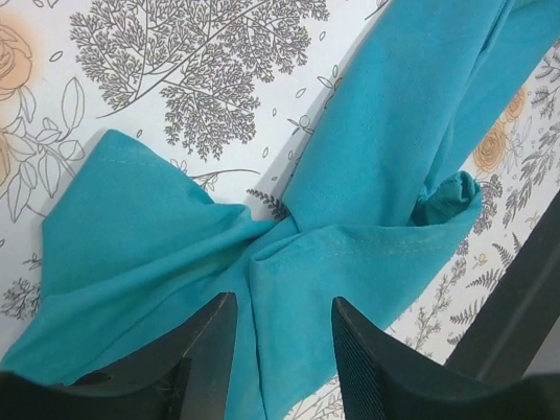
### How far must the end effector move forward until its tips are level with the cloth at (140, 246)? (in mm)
Approximately 34 mm.

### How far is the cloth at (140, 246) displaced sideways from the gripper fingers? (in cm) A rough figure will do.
I'd say 6 cm to the left.

